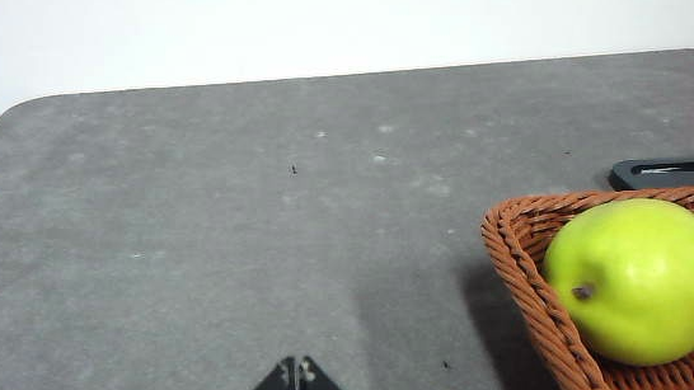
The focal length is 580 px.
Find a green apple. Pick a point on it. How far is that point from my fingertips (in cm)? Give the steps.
Where the fingertips would meet: at (296, 376), depth ≈ 13.3 cm
Green apple: at (619, 264), depth ≈ 23.3 cm
Ahead = object depth − fingertip depth = 23.3 − 13.3 = 10.0 cm
Right of the fingertips ≈ 13.0 cm
Down from the fingertips ≈ -2.5 cm
Total distance = √(ahead² + right² + down²) = √(10.0² + 13.0² + (-2.5)²) = 16.6 cm
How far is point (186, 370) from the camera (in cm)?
30.5
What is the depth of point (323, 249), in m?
0.396
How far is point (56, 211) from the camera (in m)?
0.469
